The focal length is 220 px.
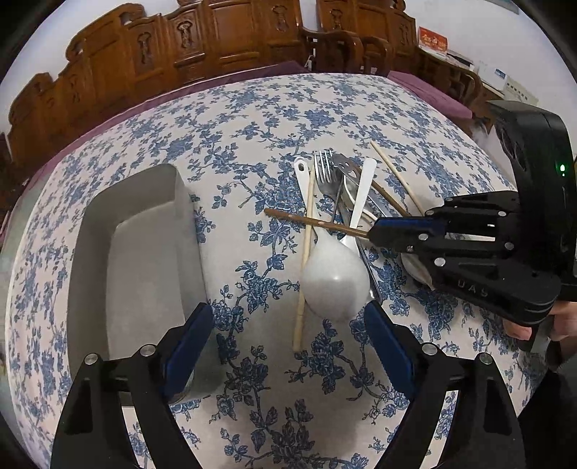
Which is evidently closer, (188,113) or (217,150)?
(217,150)

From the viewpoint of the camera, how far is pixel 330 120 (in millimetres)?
318

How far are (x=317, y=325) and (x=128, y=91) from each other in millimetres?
1336

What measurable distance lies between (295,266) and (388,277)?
0.084m

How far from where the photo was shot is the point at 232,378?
0.463ft

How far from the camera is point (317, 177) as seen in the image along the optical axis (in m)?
0.242

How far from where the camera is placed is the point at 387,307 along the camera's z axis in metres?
0.167

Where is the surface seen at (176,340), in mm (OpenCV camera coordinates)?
(-46, 39, 77)

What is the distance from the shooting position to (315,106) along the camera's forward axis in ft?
1.148

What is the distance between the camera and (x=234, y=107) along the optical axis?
35.7cm

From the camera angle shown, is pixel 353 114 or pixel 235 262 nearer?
pixel 235 262

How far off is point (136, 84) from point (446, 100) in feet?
5.138

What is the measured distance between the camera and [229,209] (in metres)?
0.223

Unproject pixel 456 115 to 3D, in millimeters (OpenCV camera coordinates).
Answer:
(805, -620, 690)

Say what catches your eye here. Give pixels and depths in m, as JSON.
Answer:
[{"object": "steel fork", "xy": [324, 173], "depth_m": 0.244}, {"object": "pale chopstick", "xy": [304, 258], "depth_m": 0.191}, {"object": "smaller white spoon", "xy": [362, 195], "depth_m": 0.199}, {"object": "long grey metal tray", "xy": [144, 274], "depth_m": 0.183}, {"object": "large white ladle", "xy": [334, 278], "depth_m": 0.162}, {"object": "tabletop", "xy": [252, 119], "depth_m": 0.324}]

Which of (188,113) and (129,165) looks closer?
(129,165)

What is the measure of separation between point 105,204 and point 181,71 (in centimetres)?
105.9

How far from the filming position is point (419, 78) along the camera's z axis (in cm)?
92.7
